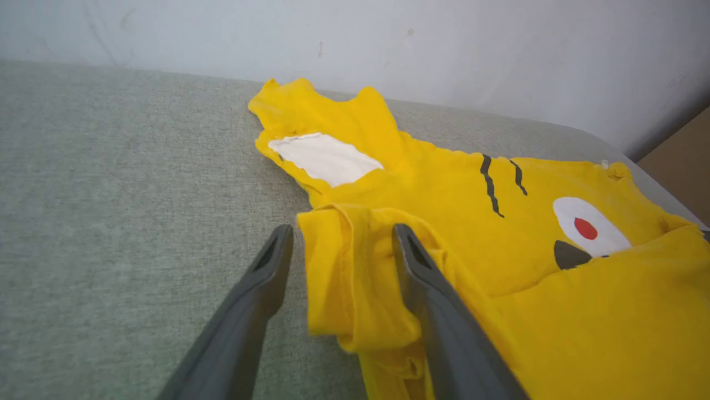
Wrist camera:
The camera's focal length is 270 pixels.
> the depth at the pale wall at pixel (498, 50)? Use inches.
17.7 inches.
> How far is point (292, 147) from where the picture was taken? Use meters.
0.169 meters.
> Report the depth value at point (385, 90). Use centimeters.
45.8 centimeters.
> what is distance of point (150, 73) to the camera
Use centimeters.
22.8 centimeters.
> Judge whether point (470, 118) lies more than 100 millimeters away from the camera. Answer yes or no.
Yes.
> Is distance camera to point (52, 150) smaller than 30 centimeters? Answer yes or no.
Yes.
